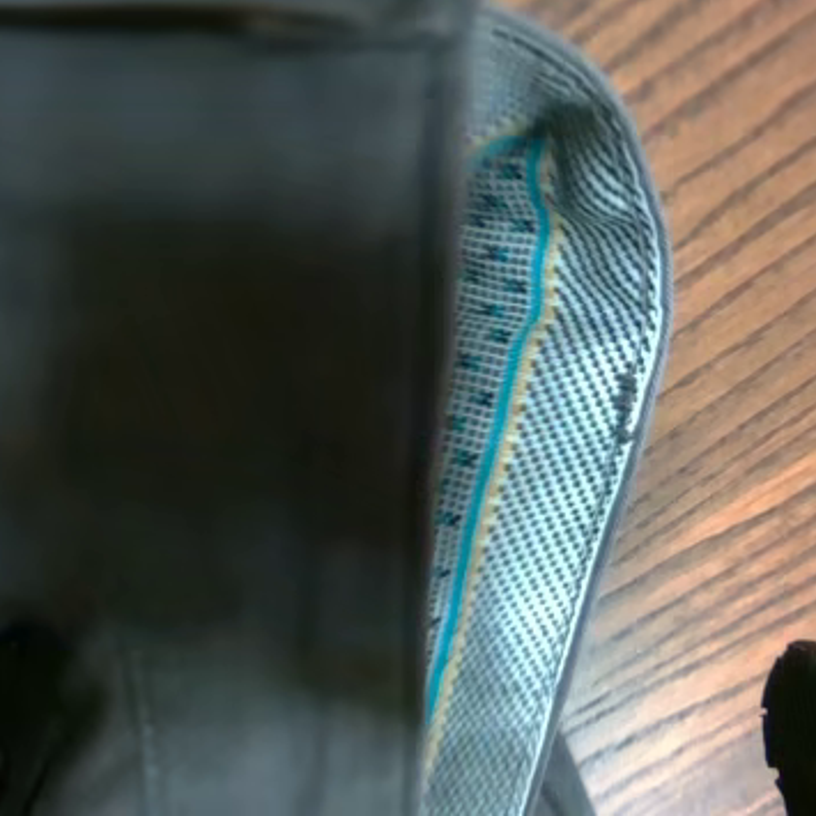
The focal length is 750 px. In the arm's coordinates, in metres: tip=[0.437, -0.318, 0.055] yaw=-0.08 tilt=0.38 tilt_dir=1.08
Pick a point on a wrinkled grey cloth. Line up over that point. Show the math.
Wrinkled grey cloth: pixel (65, 242)
Going straight down, the gripper lands at: (369, 538)
Offset right in the image ~ -0.057 m
Offset up in the image ~ 0.059 m
Image right, in the arm's axes = (cos(yaw), sin(yaw)) = (cos(-0.08), sin(-0.08)) = (0.997, -0.080)
Image up, in the arm's axes = (-sin(yaw), cos(yaw)) = (0.080, 0.997)
Move = offset right * image right + offset up * image up = -0.057 * (0.997, -0.080) + 0.059 * (0.080, 0.997) = (-0.052, 0.063) m
Target = tip + move = (0.437, -0.318) + (-0.052, 0.063) = (0.385, -0.255) m
Length of the move = sqrt((-0.052)**2 + 0.063**2) = 0.082 m
Lined up to begin with (within 0.02 m)? 0.082 >= 0.02, so no
